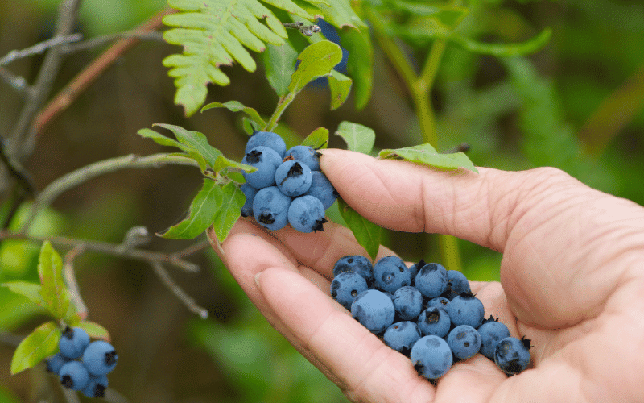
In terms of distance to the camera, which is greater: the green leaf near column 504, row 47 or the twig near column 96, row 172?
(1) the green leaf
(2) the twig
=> 1
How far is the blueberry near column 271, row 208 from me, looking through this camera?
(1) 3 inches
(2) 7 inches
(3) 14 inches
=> 2
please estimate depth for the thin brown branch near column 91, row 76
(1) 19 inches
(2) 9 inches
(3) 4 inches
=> 2
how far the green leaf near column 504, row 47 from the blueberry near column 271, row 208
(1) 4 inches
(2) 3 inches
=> 1
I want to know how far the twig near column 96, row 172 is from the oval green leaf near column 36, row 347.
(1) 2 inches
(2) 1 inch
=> 1
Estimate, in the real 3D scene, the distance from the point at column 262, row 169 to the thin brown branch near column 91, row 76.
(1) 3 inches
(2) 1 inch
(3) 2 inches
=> 1
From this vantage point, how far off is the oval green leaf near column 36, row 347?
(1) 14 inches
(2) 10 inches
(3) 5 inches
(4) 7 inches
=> 4
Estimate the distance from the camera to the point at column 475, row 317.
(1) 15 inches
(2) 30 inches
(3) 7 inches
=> 3
